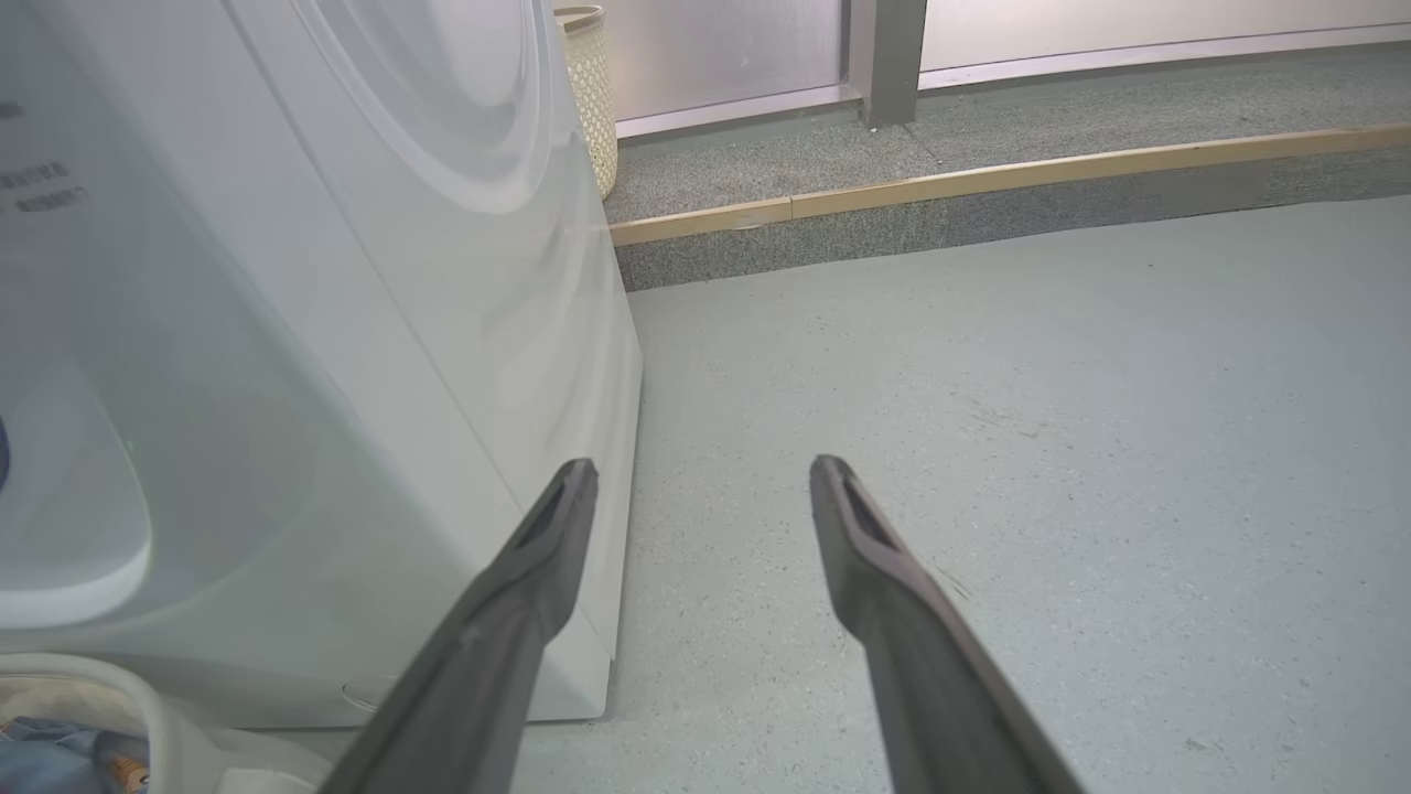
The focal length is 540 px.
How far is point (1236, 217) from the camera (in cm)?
83.8
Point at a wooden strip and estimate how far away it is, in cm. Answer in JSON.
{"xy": [736, 216], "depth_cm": 84.1}
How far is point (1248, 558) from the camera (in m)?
0.46
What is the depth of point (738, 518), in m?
0.57
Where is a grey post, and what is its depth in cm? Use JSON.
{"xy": [874, 31], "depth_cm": 87.3}
